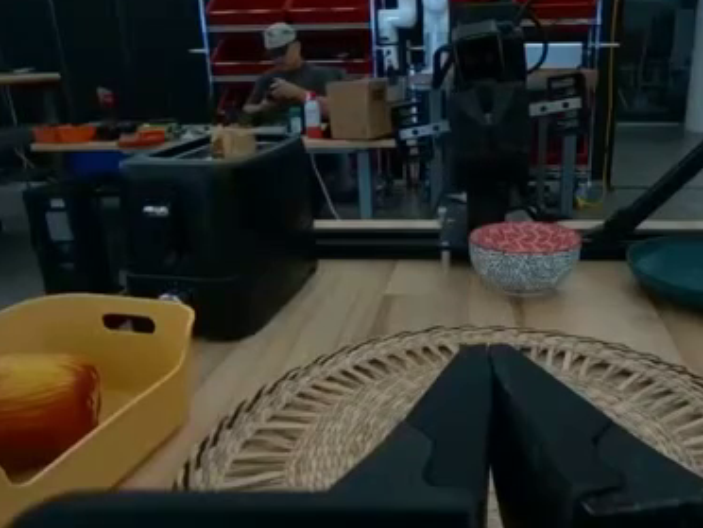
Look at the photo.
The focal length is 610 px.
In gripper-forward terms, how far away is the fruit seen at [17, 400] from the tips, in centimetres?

The fruit seen at [17, 400]: 21.8 centimetres.

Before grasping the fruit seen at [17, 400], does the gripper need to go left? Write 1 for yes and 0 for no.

1

